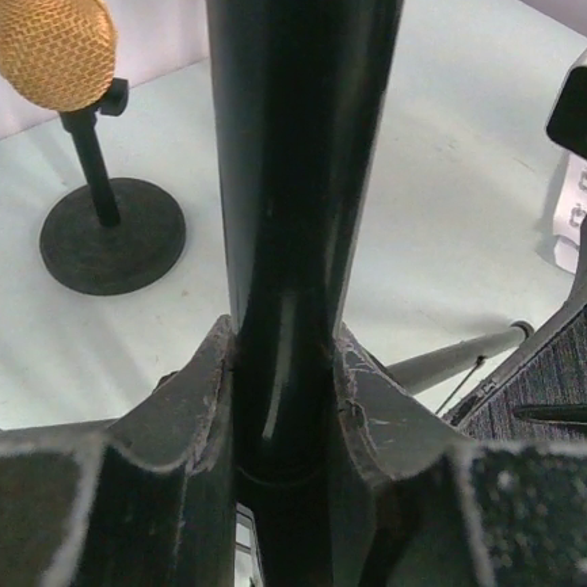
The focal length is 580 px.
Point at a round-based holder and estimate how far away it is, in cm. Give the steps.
Pixel: (107, 260)
Edges: (42, 255), (184, 220)
Size in pixels = sqrt((184 - 42)**2 + (255 - 220)**2) = 146 px
Actual size ~ 11.1 cm
Distance from the camera = focal length * actual size / size in pixels = 580 * 11.1 / 146 = 44.1 cm
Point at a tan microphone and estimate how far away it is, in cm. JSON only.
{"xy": [46, 23], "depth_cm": 21.1}
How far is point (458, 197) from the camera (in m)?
0.516
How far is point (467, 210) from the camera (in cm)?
50.8
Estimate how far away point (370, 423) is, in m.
0.081
